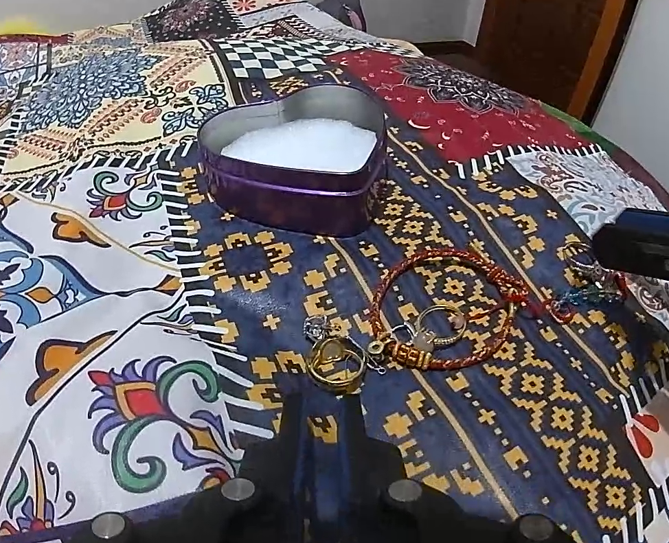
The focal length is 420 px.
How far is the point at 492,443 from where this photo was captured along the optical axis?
123 mm

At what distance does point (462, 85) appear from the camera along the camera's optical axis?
1.004ft

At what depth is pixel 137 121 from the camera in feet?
0.83

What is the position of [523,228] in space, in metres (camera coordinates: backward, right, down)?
(-0.195, 0.094, -0.022)

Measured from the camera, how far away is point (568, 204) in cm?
20.6

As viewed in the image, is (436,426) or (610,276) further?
(610,276)

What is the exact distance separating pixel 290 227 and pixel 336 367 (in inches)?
2.99

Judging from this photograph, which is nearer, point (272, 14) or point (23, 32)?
point (272, 14)

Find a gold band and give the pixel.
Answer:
(336, 363)

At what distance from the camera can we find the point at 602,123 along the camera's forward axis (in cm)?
99.2

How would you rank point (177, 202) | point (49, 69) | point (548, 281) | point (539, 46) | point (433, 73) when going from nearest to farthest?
1. point (548, 281)
2. point (177, 202)
3. point (433, 73)
4. point (49, 69)
5. point (539, 46)

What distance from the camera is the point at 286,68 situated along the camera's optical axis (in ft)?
1.06

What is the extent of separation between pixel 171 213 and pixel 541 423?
0.639 feet

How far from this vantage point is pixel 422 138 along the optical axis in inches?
9.96

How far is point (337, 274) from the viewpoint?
0.582 feet

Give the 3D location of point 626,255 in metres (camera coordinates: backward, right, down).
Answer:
(-0.133, 0.111, -0.008)

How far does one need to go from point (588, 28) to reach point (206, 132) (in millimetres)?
1817

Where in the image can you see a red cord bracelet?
(444, 308)

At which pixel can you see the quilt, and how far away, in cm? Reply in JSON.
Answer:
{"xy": [1, 300], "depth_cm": 13.1}

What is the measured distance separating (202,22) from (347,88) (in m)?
0.52

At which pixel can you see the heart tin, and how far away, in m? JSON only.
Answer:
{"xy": [293, 169], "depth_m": 0.175}
